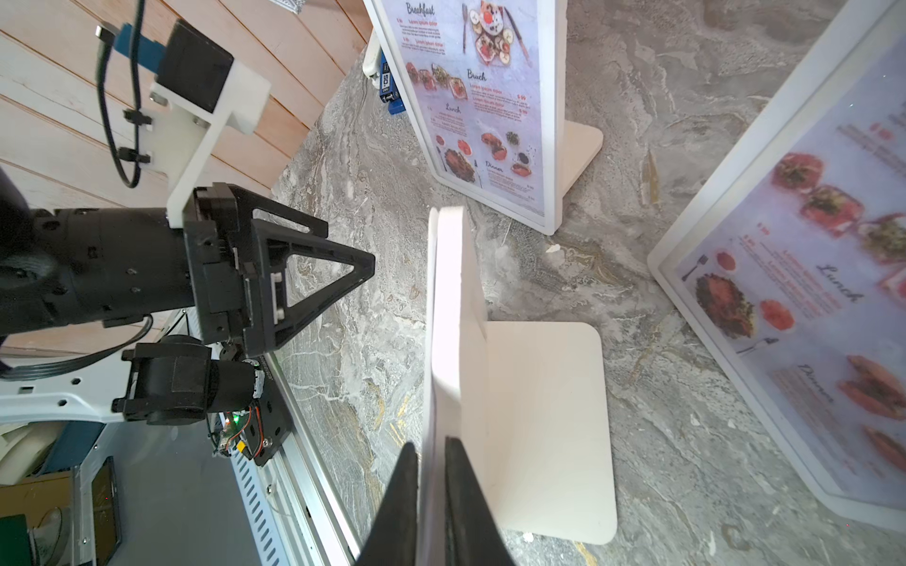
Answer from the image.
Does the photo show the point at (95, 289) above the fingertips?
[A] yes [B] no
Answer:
[A] yes
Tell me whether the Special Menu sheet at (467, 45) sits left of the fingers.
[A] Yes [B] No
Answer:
[B] No
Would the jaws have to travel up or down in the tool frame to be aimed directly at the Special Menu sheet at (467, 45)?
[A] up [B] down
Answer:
[A] up
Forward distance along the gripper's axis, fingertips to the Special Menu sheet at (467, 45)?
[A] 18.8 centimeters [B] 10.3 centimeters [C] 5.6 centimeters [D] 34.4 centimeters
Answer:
[A] 18.8 centimeters
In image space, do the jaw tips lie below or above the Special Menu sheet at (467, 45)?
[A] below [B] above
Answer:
[A] below
